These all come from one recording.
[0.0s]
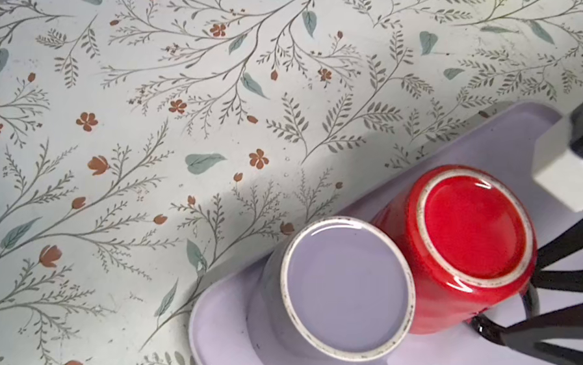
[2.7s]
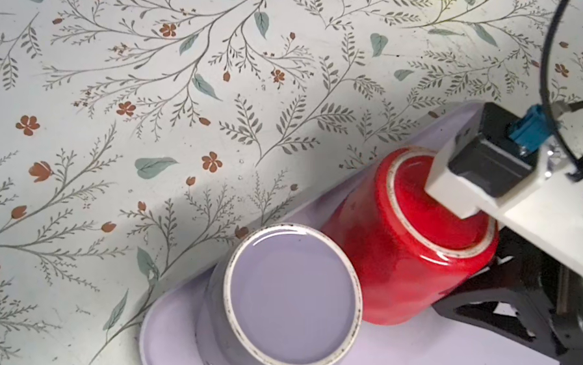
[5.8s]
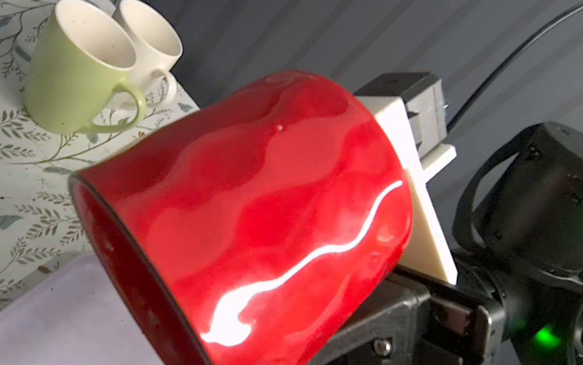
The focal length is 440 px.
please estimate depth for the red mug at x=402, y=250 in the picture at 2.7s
Depth: 24.5 centimetres.

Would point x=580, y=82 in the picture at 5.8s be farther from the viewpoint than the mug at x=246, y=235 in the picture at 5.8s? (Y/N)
Y

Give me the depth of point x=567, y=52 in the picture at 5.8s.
The depth is 57.6 centimetres.

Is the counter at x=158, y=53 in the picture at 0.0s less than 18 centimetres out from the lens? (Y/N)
N

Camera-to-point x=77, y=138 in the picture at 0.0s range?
Approximately 33.4 centimetres.

